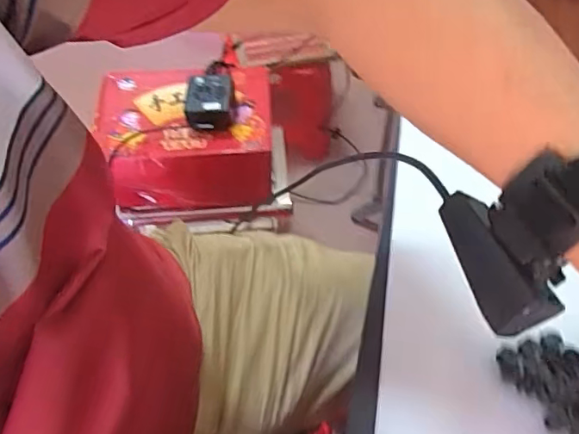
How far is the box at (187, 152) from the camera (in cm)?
93.6
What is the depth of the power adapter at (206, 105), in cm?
85.8
